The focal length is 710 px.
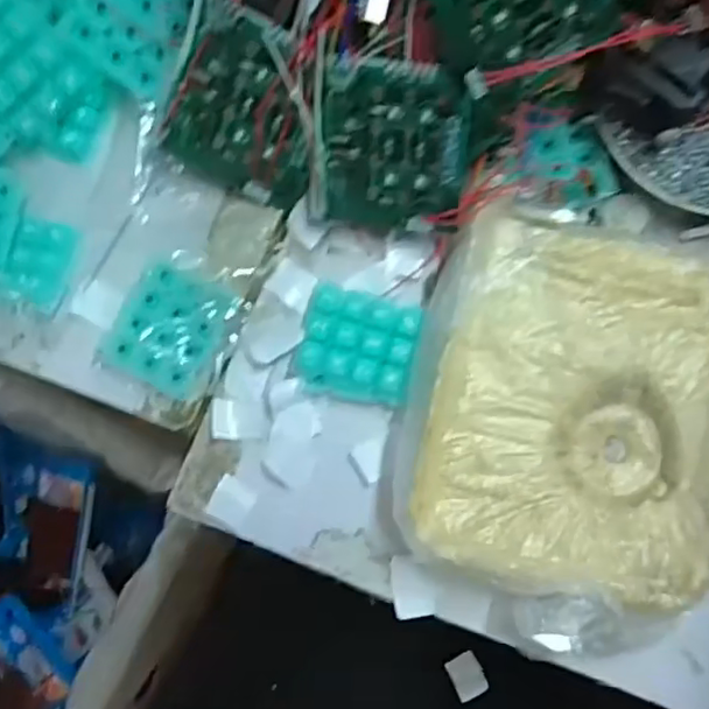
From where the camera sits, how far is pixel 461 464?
0.33 metres

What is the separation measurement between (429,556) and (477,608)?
0.05 m

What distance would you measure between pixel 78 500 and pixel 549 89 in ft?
1.94

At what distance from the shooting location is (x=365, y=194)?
0.36m

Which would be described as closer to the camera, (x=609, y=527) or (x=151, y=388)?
(x=609, y=527)

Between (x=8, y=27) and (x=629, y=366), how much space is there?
1.071 feet

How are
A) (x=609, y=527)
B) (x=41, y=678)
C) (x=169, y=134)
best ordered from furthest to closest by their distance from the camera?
(x=41, y=678)
(x=169, y=134)
(x=609, y=527)

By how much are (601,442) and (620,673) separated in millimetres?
118

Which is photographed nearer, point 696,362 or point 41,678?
point 696,362

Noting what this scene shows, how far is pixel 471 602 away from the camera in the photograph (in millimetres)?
346

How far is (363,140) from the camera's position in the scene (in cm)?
35.3

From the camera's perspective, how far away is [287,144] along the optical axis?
0.36m

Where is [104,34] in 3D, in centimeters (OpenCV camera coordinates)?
(-11.5, -14.7, 36.8)

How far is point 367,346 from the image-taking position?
0.35 meters

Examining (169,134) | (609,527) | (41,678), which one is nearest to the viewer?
(609,527)

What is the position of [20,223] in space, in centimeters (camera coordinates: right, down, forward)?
(-16.1, -6.1, 37.0)

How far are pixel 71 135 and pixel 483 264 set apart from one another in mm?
215

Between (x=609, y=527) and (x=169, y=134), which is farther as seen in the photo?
(x=169, y=134)

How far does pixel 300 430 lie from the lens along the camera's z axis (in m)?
0.36

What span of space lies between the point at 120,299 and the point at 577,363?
22.7cm

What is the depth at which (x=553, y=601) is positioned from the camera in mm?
310

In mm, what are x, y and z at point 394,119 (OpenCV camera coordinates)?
(20, -106, 346)

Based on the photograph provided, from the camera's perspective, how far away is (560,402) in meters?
0.34
